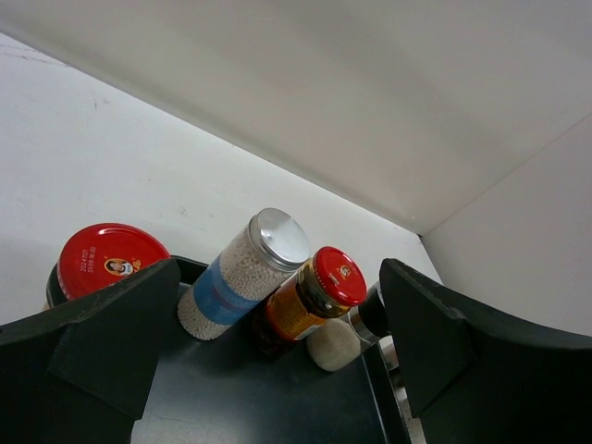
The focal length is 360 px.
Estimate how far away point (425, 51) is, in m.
0.61
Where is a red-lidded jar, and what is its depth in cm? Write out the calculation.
Location: (104, 253)
Opposite edges: (50, 278), (147, 233)
Size in the image = sqrt((147 - 50)^2 + (278 - 233)^2) = 107 px
Physical size: about 6.0 cm
Depth = focal length * physical size / size in the image = 360 * 6.0 / 107 = 20.2 cm
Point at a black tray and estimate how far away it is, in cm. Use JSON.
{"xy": [218, 392], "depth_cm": 34.4}
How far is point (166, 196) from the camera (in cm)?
46.5
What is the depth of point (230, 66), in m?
0.58
